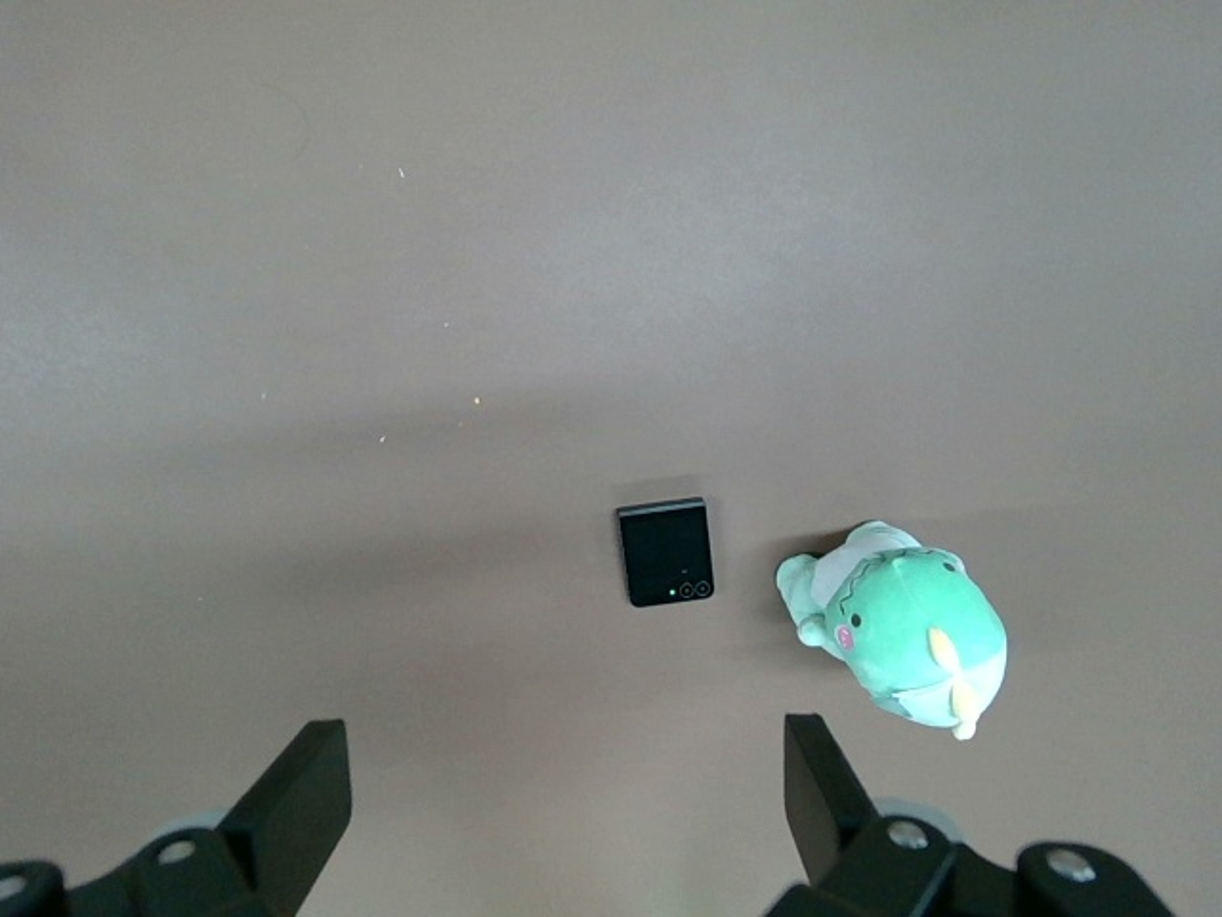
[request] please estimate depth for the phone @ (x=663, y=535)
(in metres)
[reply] 0.595 m
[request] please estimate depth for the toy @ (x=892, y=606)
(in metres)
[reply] 0.448 m
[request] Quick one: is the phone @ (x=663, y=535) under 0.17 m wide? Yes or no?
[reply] yes
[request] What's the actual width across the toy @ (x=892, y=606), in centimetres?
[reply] 9.8 cm
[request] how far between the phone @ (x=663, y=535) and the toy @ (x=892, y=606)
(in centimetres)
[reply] 19.8 cm
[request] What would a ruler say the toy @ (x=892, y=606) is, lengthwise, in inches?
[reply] 5.8 in
